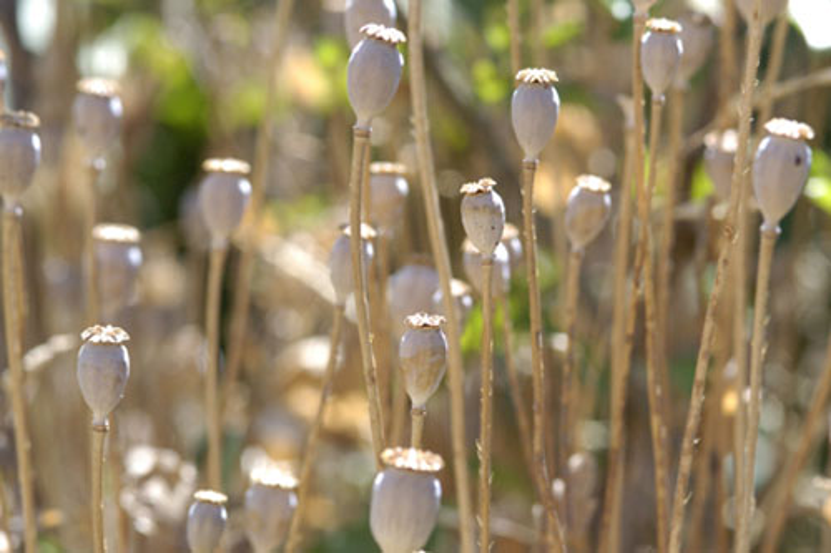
Tell me if the dried poppy pod at (x=781, y=168) would slide into a 2 inches opening without touching the sides.
A: No
B: Yes
B
How much does the dried poppy pod at (x=781, y=168) measure along its longest side?
A: 1.3 inches
B: 2.0 inches
B
Tell me how wide the dried plant stalk at (x=314, y=434) is. (Unit: inches)
0.2 inches
How far away does the dried plant stalk at (x=314, y=434) sit from the point where this was shot?
A: 16.0 inches
B: 34.3 inches
B
